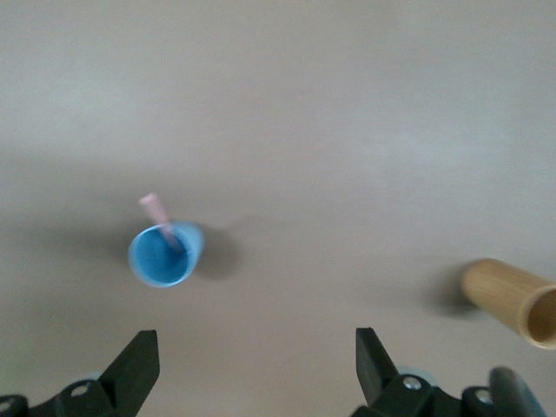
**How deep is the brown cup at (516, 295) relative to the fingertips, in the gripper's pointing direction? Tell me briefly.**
Looks like 25.1cm.

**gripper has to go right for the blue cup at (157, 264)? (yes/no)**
no

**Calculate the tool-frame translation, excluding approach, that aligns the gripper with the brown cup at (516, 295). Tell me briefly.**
Move the gripper 31.5cm to the right and 8.0cm down.

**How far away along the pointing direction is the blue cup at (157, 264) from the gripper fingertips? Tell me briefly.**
Around 29.6cm to go.

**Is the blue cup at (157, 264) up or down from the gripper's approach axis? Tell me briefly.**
It's down.

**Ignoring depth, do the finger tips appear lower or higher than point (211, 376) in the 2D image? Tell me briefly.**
The finger tips are higher in the 2D image.

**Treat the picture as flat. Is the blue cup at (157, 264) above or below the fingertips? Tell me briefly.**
The blue cup at (157, 264) appears above the fingertips in the picture.

